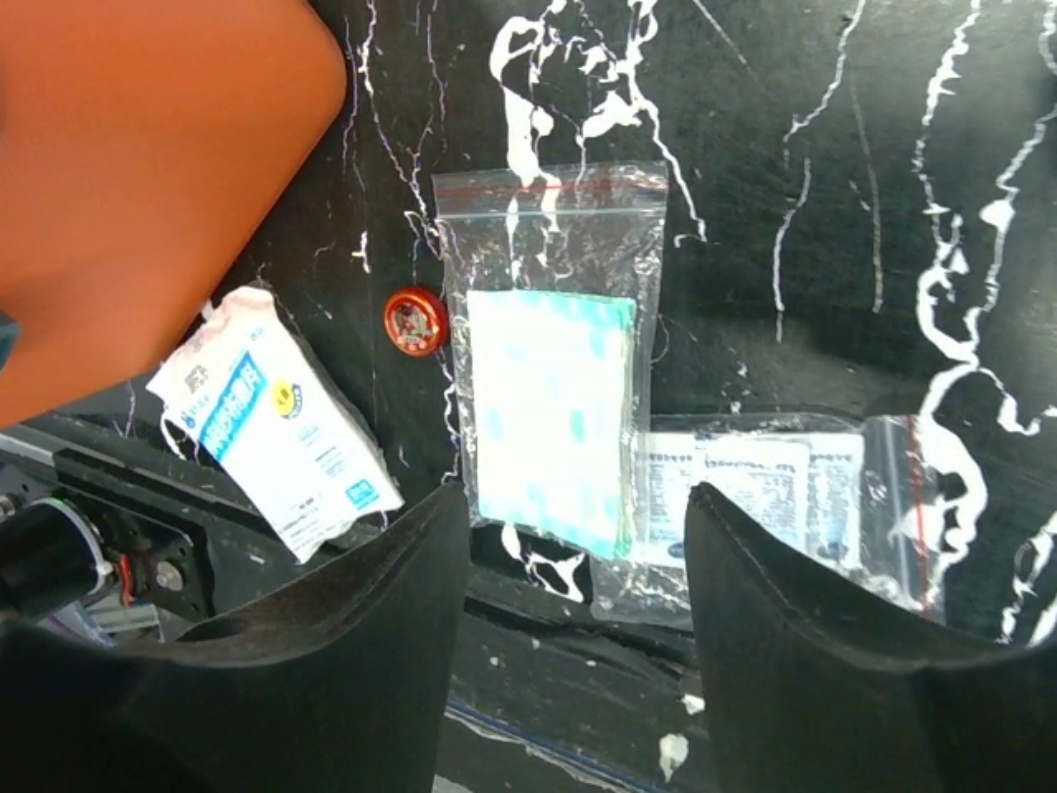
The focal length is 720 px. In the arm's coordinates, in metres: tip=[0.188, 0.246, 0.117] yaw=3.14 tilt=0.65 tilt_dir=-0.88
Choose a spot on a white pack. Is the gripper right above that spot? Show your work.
White pack: pixel (250, 403)
Going straight down, the gripper lands at: (711, 355)
Error right in the image: about -0.192 m
Error up in the image: about -0.041 m
Image right, in the arm's axes = (cos(yaw), sin(yaw)) = (cos(3.14), sin(3.14)) = (-1.000, 0.002)
Image up, in the arm's axes = (-sin(yaw), cos(yaw)) = (-0.002, -1.000)
Move = error right * image right + error up * image up = -0.192 * (-1.000, 0.002) + (-0.041) * (-0.002, -1.000) = (0.192, 0.041) m
New position = tip + move = (0.188, 0.246) + (0.192, 0.041) = (0.380, 0.287) m
Length of the move = sqrt(0.192^2 + 0.041^2) = 0.196 m
Lined up (within 0.02 m)? 0.196 >= 0.02, so no
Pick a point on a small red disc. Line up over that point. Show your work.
Small red disc: pixel (415, 313)
Going straight down, the gripper lands at: (711, 355)
Error right in the image: about -0.111 m
Error up in the image: about 0.005 m
Image right, in the arm's axes = (cos(yaw), sin(yaw)) = (cos(3.14), sin(3.14)) = (-1.000, 0.002)
Image up, in the arm's axes = (-sin(yaw), cos(yaw)) = (-0.002, -1.000)
Move = error right * image right + error up * image up = -0.111 * (-1.000, 0.002) + 0.005 * (-0.002, -1.000) = (0.111, -0.005) m
New position = tip + move = (0.188, 0.246) + (0.111, -0.005) = (0.299, 0.241) m
Length of the move = sqrt(0.111^2 + (-0.005)^2) = 0.111 m
Lined up before moving (within 0.02 m)? 0.111 >= 0.02, so no
